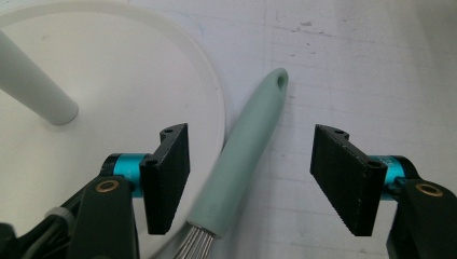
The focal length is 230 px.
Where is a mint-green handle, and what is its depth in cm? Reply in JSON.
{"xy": [211, 215], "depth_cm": 11.7}
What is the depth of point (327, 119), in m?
0.178
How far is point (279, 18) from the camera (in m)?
0.218
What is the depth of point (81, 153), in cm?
13.9
